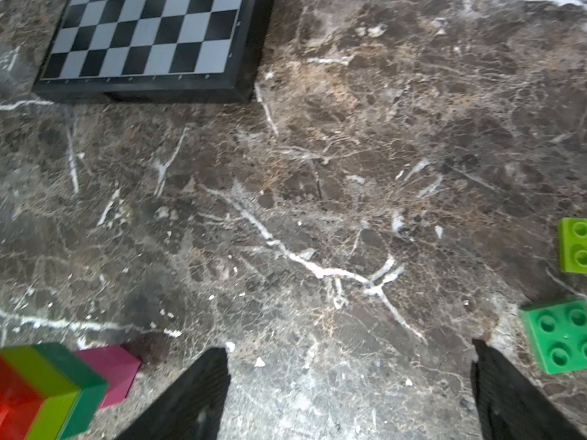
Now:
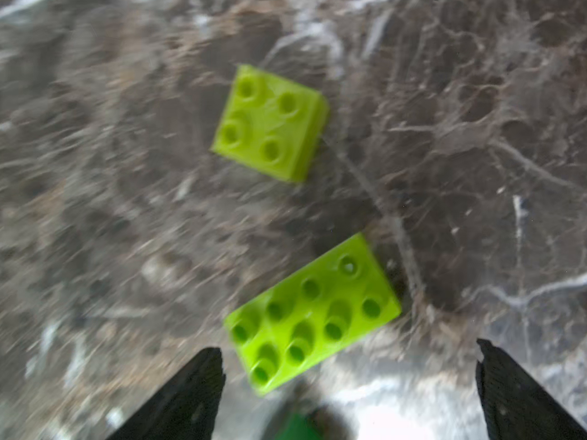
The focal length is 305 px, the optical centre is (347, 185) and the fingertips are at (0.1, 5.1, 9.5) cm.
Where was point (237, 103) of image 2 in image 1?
out of view
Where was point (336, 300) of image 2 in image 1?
out of view
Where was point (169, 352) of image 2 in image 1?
[497, 217]
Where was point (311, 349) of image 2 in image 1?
out of view
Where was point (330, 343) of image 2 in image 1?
out of view
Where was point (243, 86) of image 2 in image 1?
out of view
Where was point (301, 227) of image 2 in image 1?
out of view
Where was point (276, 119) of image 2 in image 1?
out of view
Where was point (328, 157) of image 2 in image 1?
out of view
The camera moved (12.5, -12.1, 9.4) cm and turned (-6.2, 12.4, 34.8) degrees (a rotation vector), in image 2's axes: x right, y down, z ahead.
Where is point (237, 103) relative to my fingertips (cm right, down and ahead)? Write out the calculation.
In image 1: out of view, so can't triangulate
Depth ~ 11.1 cm
Right of the camera ~ -4.0 cm
Down from the camera ~ -2.8 cm
Offset = (right, down, depth) - fingertips = (-4.0, -2.8, 11.1) - (0.1, 5.1, 9.5) = (-4.1, -7.9, 1.6) cm
Is that point where the fingertips would close? no
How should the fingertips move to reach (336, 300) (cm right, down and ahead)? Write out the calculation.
In image 1: out of view, so can't triangulate
Depth ~ 11.2 cm
Right of the camera ~ -0.4 cm
Down from the camera ~ 3.9 cm
Offset = (right, down, depth) - fingertips = (-0.4, 3.9, 11.2) - (0.1, 5.1, 9.5) = (-0.5, -1.2, 1.7) cm
Is that point where the fingertips would close? no
